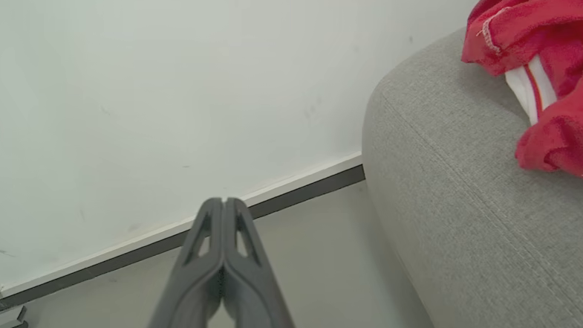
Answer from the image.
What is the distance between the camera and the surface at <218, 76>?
Approx. 65.9 cm
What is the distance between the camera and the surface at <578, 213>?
Approx. 22.8 cm
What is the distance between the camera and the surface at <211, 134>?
Approx. 71.9 cm
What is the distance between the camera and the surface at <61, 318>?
Approx. 79.5 cm
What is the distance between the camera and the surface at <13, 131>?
Approx. 64.4 cm
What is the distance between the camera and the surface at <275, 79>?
Approx. 68.1 cm
